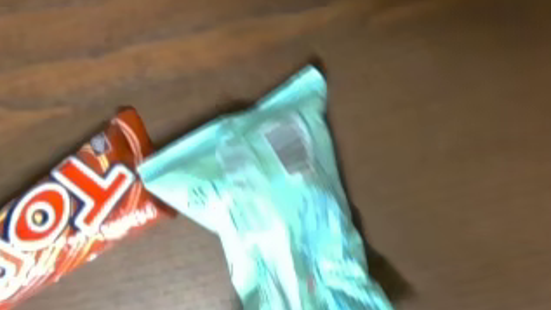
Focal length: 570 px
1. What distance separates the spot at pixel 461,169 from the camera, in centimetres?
25.3 cm.
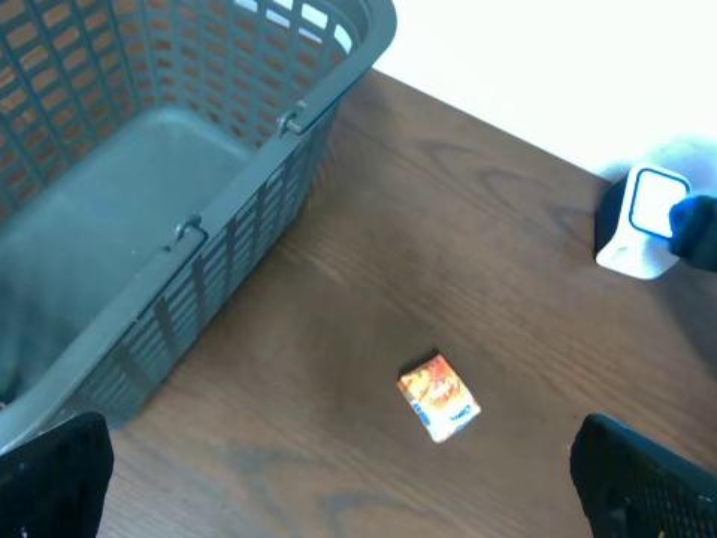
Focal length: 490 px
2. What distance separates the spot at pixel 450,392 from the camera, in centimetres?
49.3 cm.
